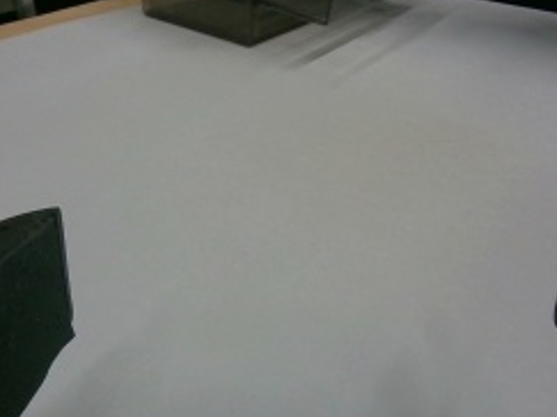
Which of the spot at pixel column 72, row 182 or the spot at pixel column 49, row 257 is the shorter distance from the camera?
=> The spot at pixel column 49, row 257
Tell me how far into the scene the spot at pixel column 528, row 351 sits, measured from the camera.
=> Around 18.6 cm
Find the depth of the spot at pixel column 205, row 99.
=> Around 34.0 cm
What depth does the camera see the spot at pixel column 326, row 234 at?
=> Around 23.4 cm
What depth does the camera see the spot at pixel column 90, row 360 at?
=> Around 17.3 cm
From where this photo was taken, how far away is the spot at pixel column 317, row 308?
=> Around 19.8 cm
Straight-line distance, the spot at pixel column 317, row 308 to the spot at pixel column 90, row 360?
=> Around 8.7 cm
